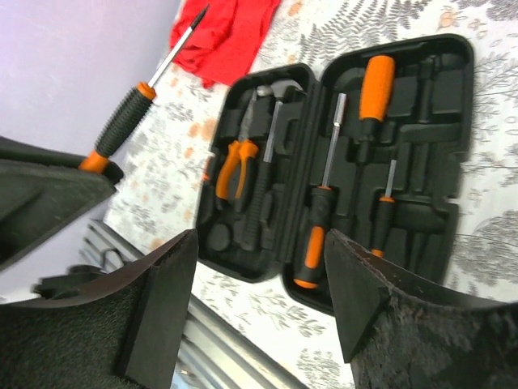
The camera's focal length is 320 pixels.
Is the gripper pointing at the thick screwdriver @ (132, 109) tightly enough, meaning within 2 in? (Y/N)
N.
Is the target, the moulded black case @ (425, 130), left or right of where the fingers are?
right
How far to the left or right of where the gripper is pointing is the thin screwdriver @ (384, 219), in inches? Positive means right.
+4.1
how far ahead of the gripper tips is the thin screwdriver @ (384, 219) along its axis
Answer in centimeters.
7.8
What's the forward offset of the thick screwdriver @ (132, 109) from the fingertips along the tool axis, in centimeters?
5.7
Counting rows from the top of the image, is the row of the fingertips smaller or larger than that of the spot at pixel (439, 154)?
Larger.
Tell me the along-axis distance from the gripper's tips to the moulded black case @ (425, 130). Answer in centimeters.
14.6
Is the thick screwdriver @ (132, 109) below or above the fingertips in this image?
Above.
